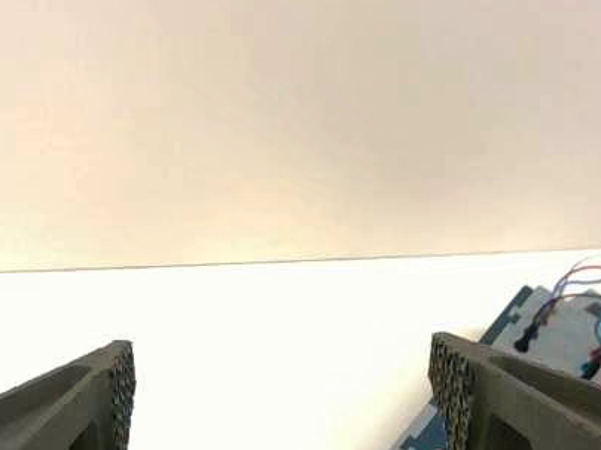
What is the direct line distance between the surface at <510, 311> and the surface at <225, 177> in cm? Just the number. 30.6
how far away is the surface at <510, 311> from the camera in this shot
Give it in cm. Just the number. 63.3
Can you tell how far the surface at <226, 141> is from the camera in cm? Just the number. 62.1
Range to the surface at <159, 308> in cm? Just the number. 66.0
